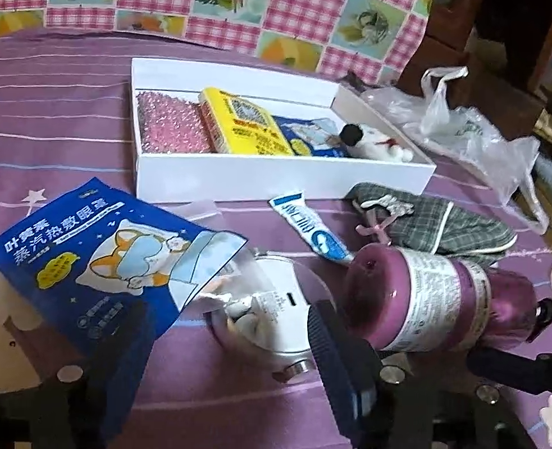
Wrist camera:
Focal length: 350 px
Estimate the distance between the camera and the spot at (252, 113).
28.3cm.
Could you estimate how far the white box seen at (278, 181) is from the camera?
24.5cm.
I'd like the distance from the camera to the spot at (391, 59).
59.8cm.
Does the camera see the small blue-white tube from a shorter distance than the spot at (519, 226)? Return a boolean.
True
Is a round silver case in the frame? Return a boolean.
True
Point to the small plush toy.
(373, 141)
